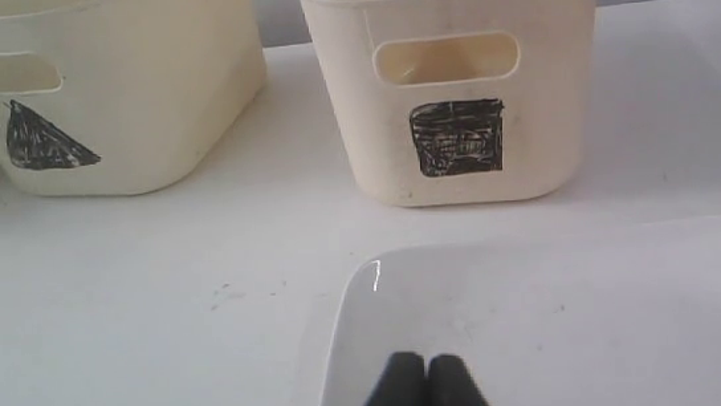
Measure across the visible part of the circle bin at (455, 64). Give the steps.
True span: about 15.6 cm
Edges: (321, 68), (589, 68)
Span in the image = 589 - 321 = 268 px
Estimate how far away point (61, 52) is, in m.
0.41
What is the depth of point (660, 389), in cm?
30.9
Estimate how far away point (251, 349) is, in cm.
36.9
